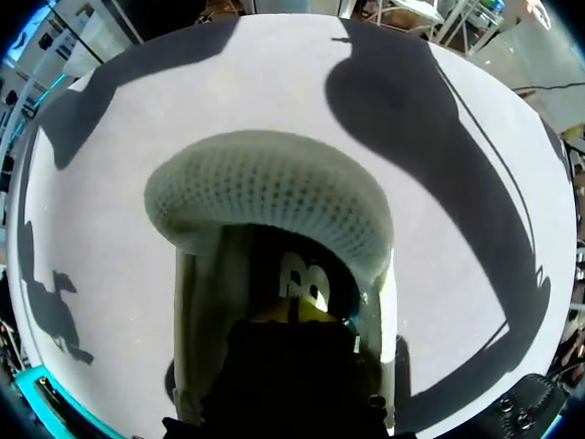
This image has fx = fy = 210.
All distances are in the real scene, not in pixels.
distance between pixel column 428, row 196 and pixel column 440, row 151 ... 4.9 centimeters
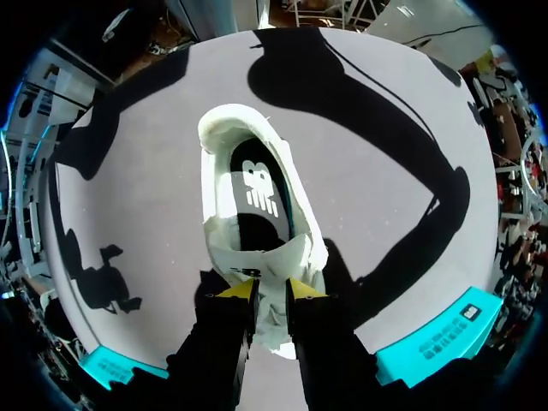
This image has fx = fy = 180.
distance between pixel column 298, row 113 and pixel column 147, row 338 ... 48.9 centimeters
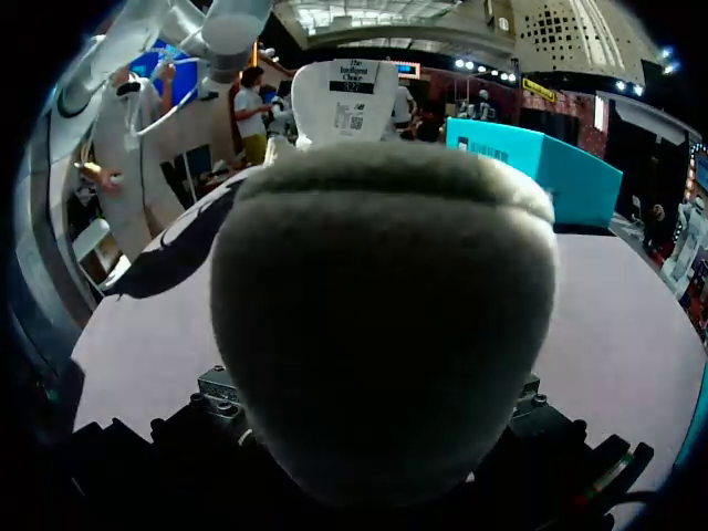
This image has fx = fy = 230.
distance between pixel column 489, row 112 and pixel column 194, row 381 ... 492.6 centimeters
